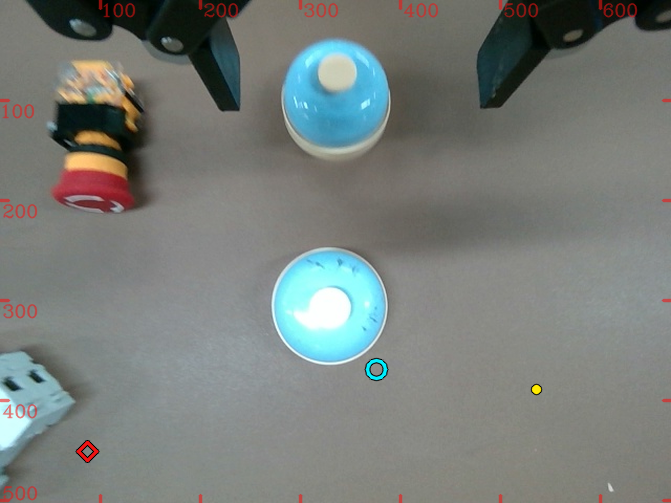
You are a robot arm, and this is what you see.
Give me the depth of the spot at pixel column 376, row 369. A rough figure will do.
about 23 centimeters
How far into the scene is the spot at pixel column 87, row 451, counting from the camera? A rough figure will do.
about 22 centimeters
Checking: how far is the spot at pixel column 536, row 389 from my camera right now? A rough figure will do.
about 23 centimeters
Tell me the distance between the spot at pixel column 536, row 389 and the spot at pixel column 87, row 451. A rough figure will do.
about 25 centimeters
